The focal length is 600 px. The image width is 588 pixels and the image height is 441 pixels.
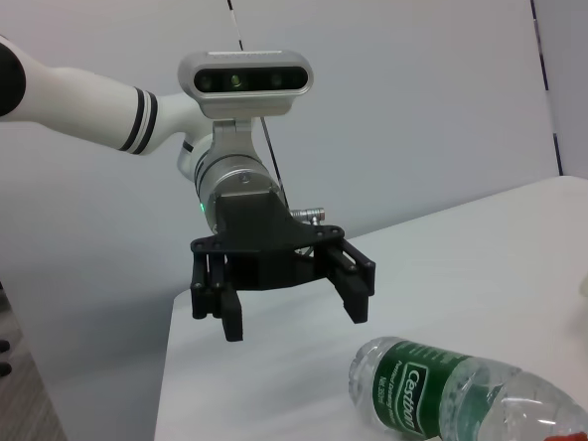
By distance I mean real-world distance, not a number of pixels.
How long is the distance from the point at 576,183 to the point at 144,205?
0.593 m

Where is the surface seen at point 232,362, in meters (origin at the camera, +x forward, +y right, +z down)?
(0.593, -0.060, 0.139)

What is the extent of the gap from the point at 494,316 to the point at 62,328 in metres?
0.579

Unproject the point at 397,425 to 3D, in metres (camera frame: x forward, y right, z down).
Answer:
(0.391, 0.067, 0.132)

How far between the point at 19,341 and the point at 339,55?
2.951m

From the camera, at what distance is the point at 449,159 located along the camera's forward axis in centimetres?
87.7

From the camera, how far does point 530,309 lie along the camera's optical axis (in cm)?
53.6

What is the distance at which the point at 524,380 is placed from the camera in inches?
13.56

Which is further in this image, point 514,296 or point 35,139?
point 35,139

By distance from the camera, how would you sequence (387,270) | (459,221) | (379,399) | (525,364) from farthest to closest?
1. (459,221)
2. (387,270)
3. (525,364)
4. (379,399)

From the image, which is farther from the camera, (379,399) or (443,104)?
(443,104)

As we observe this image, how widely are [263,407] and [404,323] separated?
161 millimetres

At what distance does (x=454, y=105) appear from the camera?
857 millimetres

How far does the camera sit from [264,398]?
51.0 centimetres

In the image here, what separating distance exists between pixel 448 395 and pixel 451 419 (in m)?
0.013

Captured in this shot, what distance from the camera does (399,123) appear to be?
2.817 feet

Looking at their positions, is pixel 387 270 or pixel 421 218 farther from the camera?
pixel 421 218

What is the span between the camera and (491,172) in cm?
88.6

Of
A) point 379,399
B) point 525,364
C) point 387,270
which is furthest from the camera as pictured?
point 387,270

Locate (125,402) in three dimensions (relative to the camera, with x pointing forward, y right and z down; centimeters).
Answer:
(87.2, -24.2, 26.2)

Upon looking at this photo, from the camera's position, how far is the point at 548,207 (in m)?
0.780

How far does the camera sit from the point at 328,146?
86.0cm

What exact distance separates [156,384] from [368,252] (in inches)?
14.33
